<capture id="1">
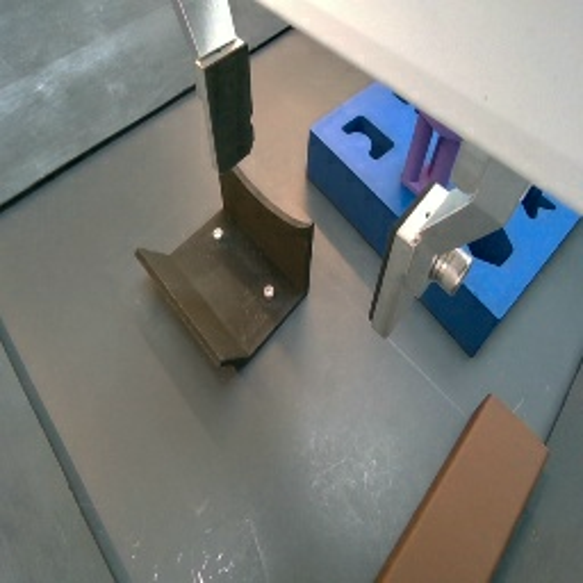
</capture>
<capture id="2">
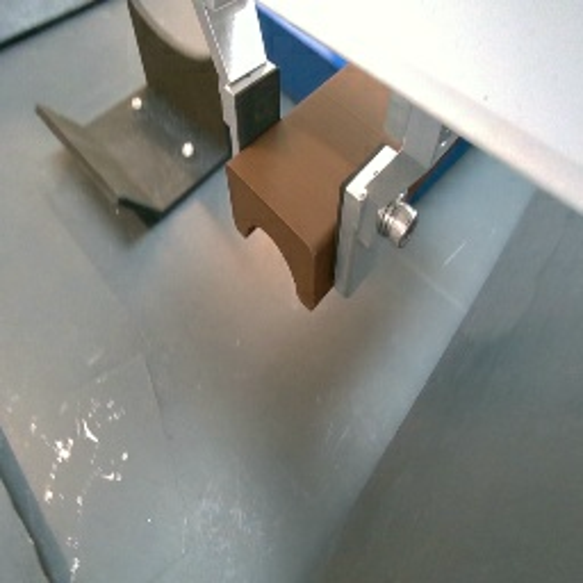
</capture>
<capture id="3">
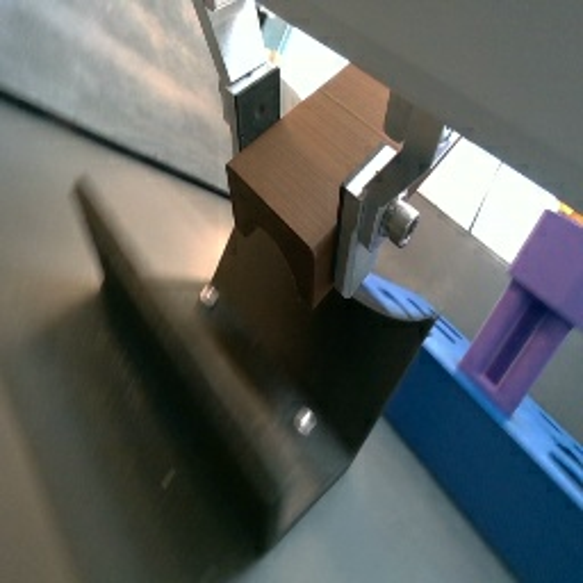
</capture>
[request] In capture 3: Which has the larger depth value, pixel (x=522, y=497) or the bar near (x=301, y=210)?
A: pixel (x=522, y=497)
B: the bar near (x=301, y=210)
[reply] A: pixel (x=522, y=497)
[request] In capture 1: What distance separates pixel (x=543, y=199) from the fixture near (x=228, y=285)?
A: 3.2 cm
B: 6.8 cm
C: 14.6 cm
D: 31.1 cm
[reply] D: 31.1 cm
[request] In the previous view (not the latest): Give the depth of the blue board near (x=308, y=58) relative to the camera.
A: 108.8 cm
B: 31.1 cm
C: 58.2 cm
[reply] B: 31.1 cm
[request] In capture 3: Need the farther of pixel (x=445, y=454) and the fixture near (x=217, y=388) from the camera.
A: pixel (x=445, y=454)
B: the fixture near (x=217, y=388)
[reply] A: pixel (x=445, y=454)
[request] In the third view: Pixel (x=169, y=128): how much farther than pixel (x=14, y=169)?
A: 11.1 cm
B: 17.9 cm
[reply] B: 17.9 cm
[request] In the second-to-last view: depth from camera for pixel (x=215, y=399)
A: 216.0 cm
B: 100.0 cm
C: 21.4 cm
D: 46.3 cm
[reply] C: 21.4 cm
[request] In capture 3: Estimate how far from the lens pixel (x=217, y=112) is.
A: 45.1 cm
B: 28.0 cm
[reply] A: 45.1 cm
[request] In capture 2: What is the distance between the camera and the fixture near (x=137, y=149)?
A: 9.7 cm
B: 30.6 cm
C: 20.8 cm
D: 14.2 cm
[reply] B: 30.6 cm
